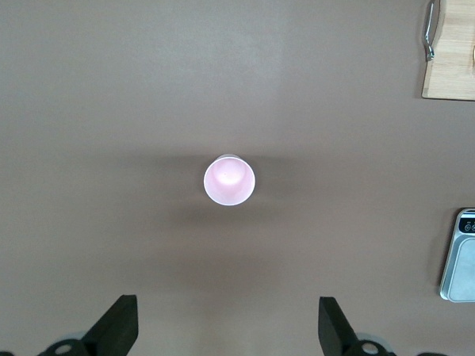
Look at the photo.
required lateral move for the pink cup at (229,178) = Left
